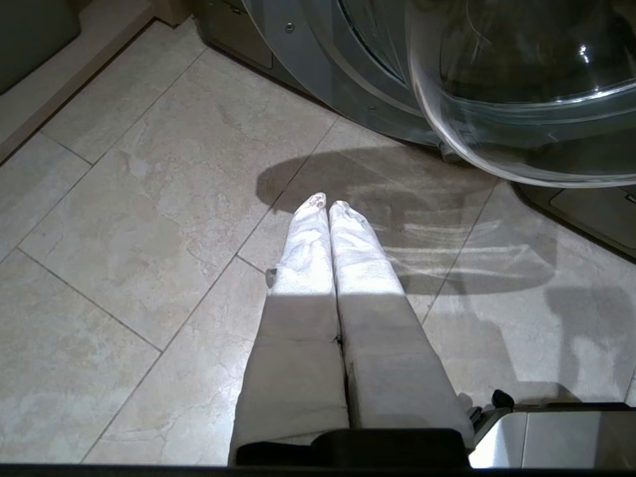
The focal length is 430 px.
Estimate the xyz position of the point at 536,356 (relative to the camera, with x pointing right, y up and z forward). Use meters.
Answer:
(0.353, -0.191, 0.720)

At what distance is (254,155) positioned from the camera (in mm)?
828

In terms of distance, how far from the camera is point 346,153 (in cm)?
83.6

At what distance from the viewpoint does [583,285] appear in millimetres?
772

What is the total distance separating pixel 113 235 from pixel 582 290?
826 millimetres

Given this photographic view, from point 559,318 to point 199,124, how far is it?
0.74 m

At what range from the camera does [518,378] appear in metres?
0.71

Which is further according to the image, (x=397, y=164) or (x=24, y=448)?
(x=397, y=164)

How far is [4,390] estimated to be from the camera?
0.64 m

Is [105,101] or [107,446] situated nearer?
[107,446]

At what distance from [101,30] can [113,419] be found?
0.74 m

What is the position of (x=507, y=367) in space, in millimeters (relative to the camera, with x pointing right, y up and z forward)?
(303, -207, 712)

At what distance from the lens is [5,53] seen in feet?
2.36

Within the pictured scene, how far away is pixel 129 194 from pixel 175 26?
40.2 centimetres

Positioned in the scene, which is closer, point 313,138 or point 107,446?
point 107,446

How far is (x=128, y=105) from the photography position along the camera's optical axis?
2.803 feet

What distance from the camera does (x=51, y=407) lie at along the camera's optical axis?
637 millimetres

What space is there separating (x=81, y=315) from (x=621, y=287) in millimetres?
918

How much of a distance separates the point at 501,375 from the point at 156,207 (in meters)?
0.66

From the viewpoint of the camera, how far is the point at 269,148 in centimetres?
83.3

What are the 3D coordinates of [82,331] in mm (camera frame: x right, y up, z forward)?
(-387, -152, 677)
